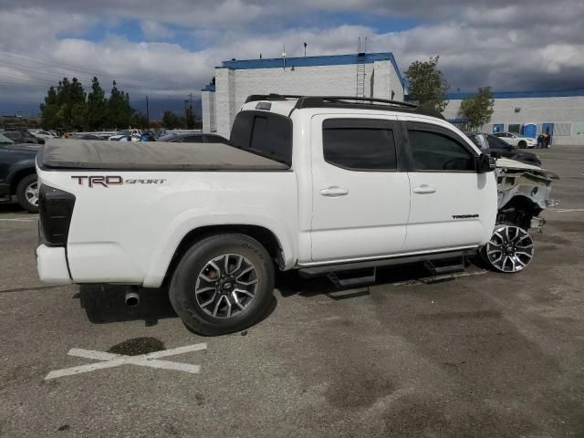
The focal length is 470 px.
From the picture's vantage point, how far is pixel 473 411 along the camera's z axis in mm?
3062

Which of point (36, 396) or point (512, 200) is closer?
point (36, 396)

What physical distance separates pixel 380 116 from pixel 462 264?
192cm

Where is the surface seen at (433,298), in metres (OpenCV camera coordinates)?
(1.51, 0.85, 5.00)

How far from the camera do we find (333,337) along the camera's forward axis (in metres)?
4.06

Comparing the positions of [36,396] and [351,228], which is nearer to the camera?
[36,396]

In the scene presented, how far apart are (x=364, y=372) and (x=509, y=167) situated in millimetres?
3740

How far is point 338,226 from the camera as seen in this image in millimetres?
4281

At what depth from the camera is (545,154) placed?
116 ft

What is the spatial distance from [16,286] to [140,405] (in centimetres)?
295

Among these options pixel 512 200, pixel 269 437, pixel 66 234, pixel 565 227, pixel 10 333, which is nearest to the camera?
pixel 269 437

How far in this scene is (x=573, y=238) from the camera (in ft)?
25.9

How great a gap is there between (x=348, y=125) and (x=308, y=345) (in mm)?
2022

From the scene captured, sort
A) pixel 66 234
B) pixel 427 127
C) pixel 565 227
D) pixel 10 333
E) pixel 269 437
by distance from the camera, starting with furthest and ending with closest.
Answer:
pixel 565 227 → pixel 427 127 → pixel 10 333 → pixel 66 234 → pixel 269 437

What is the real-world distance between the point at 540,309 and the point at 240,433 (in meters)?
3.49

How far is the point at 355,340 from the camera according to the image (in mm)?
4004

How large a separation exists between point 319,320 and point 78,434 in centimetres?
226

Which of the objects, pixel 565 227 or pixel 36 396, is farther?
pixel 565 227

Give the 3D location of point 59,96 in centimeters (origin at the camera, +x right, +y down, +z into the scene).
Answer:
(-3052, -1613, 6172)

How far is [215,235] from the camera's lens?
12.6 feet

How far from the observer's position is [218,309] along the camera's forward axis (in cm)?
398

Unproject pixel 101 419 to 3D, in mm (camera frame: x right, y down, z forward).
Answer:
(-1173, 1234, 2895)

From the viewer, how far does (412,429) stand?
2.88m
